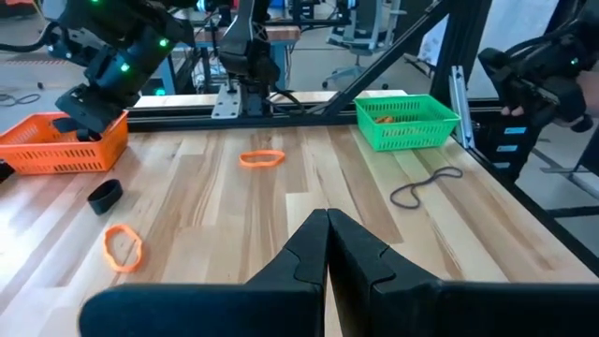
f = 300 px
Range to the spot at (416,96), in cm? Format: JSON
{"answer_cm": 57.3}
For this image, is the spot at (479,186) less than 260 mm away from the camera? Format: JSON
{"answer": false}
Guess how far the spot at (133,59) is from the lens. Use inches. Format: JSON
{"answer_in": 14.7}
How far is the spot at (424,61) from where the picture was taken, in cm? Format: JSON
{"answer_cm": 335.5}
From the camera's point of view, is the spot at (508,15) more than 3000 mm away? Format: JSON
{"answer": false}
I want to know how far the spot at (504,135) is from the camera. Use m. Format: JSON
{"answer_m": 0.629}
